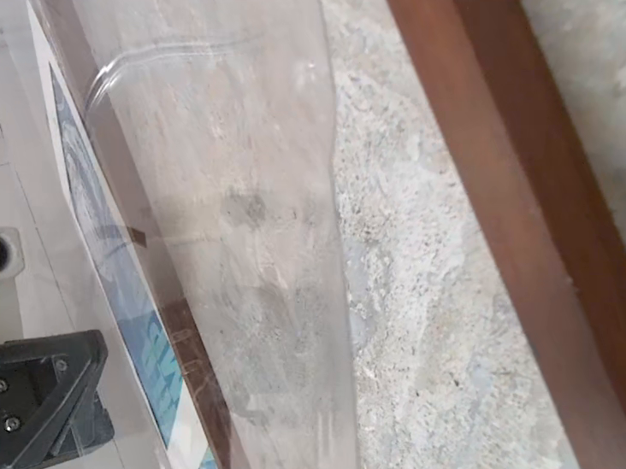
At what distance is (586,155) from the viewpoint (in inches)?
3.83

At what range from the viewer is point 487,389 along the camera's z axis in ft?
0.451

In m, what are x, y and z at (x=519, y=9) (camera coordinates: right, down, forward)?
(0.037, -0.037, 0.101)

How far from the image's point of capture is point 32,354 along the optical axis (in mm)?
340

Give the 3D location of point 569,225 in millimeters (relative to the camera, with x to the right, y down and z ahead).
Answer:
(42, -1, 91)

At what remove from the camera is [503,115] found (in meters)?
0.093

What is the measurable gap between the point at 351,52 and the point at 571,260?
0.277 ft

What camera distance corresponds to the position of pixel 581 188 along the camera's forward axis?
94mm

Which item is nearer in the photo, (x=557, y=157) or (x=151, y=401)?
(x=557, y=157)

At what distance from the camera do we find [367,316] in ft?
0.599

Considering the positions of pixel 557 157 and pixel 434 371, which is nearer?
pixel 557 157

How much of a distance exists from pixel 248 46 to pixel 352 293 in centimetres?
8.6

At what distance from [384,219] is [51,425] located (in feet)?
0.865

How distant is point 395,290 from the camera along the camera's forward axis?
0.163 meters

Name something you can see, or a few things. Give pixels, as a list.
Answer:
- clear sheet (242, 260)

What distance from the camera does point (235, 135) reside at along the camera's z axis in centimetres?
23.5

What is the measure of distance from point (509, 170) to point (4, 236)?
358 millimetres
